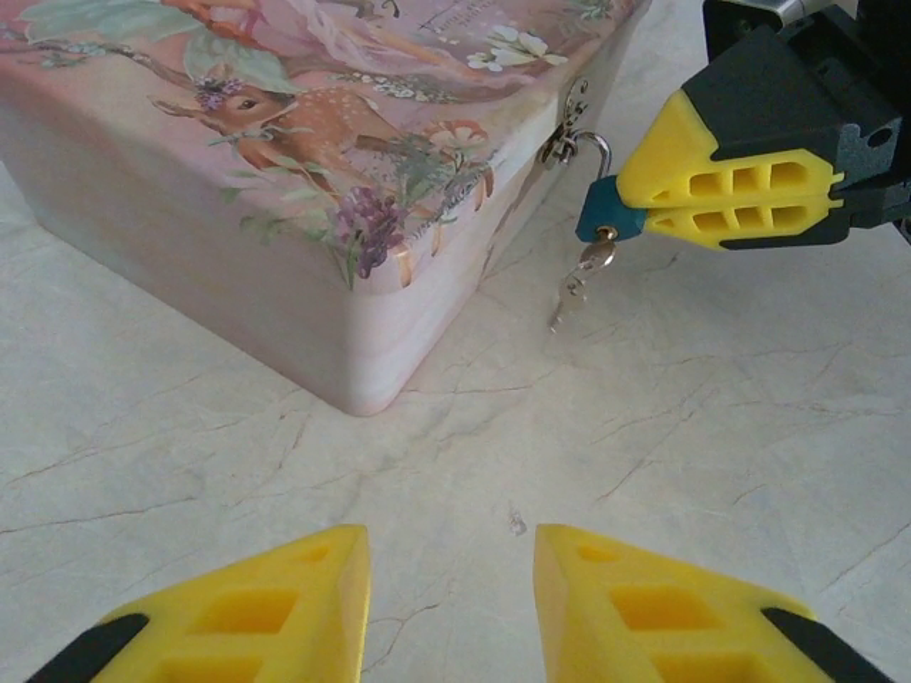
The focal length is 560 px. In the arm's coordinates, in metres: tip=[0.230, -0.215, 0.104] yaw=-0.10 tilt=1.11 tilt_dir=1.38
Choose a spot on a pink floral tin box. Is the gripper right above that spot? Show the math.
Pink floral tin box: pixel (285, 214)
Going straight down, the gripper lands at: (400, 645)
Error right in the picture ≈ -0.041 m
Error up in the picture ≈ 0.082 m
Picture right, in the arm's axes = (cos(yaw), sin(yaw)) = (cos(-0.10), sin(-0.10)) = (0.995, -0.100)
Picture up, in the arm's axes = (-sin(yaw), cos(yaw)) = (0.100, 0.995)
Move = error right × picture right + error up × picture up = -0.041 × (0.995, -0.100) + 0.082 × (0.100, 0.995) = (-0.033, 0.086) m
New position = tip + move = (0.230, -0.215) + (-0.033, 0.086) = (0.197, -0.129) m
Distance to move = √((-0.033)² + 0.086²) = 0.092 m
Lined up (within 0.02 m)? 0.092 ≥ 0.02, so no
